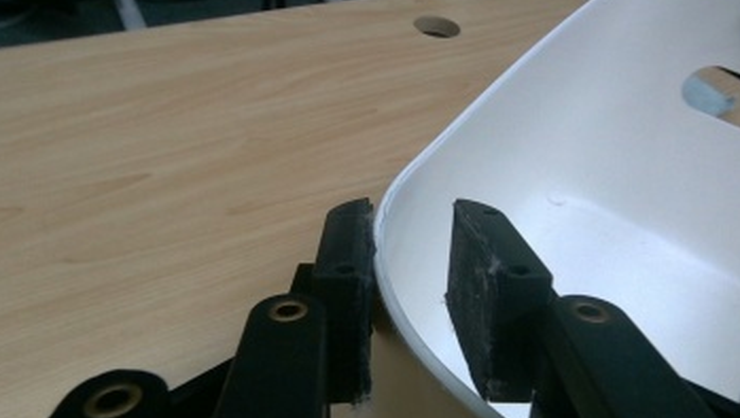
> Estimate the distance between the camera and the bin located at x=607, y=183. In centimeters, please. Tell me briefly.
Approximately 27.0 centimetres.
> For this image, determine the depth of the spot at pixel x=681, y=279. In centimeters, please. Tell me briefly.
25.9 centimetres.
> Estimate how far from the lens the spot at pixel x=382, y=414 is. In centimeters, please. Tell me briefly.
The spot at pixel x=382, y=414 sits about 9.4 centimetres away.
> Estimate depth: the spot at pixel x=183, y=90. In centimeters, please. Tell me briefly.
Around 36.7 centimetres.
